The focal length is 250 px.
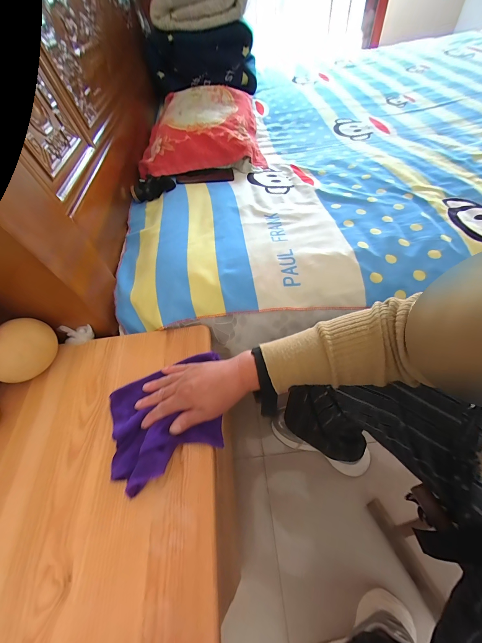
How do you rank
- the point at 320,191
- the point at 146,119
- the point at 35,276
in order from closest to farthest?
the point at 35,276
the point at 320,191
the point at 146,119

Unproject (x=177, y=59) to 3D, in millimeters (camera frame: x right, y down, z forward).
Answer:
(-238, -981, 953)

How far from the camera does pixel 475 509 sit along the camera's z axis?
31.0cm

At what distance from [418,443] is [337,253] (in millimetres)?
344

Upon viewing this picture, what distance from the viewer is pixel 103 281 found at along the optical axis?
48.6 centimetres

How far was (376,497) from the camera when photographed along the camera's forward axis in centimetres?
64.8

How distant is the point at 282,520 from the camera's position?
1310 millimetres

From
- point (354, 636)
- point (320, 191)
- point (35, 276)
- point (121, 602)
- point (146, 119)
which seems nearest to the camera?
point (121, 602)

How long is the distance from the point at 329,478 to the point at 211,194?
828 mm

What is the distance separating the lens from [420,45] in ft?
3.619

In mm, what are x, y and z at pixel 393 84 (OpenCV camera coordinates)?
(625, -972, 1045)

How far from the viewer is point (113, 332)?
49.1 cm

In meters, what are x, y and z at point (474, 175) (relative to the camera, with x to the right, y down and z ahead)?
(0.576, -0.361, 0.629)

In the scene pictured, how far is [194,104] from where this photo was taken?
890 mm

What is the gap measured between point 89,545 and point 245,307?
0.373 meters

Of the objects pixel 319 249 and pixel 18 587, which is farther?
pixel 319 249

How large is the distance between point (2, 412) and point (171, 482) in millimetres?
290

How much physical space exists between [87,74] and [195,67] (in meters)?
0.589

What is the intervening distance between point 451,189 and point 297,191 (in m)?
0.352

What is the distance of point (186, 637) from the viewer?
0.242 m

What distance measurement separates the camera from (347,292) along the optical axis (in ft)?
1.560

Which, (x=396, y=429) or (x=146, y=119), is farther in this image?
(x=146, y=119)

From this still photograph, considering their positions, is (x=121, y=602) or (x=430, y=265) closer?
(x=121, y=602)
